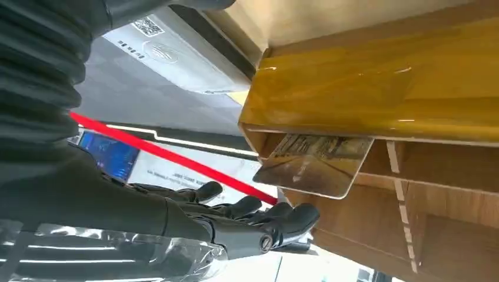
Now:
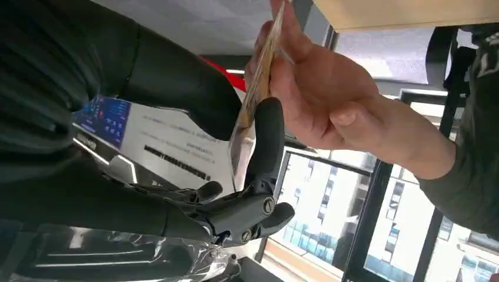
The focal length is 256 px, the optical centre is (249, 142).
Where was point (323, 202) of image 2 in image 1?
out of view
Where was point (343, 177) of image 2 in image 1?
[344, 265]
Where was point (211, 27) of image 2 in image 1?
[218, 112]
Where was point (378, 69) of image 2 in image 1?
hidden
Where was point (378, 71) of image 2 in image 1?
hidden
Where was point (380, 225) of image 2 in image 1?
out of view
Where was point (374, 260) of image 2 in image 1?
out of view
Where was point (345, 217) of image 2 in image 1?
out of view
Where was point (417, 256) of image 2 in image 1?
out of view
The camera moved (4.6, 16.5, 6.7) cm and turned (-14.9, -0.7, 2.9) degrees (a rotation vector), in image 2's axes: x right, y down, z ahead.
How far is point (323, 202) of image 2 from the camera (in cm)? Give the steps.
Match in image 1: out of view, so can't triangulate
Estimated depth ~ 372.9 cm
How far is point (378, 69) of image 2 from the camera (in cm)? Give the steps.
Match in image 1: hidden, so can't triangulate
Estimated depth ~ 271.4 cm
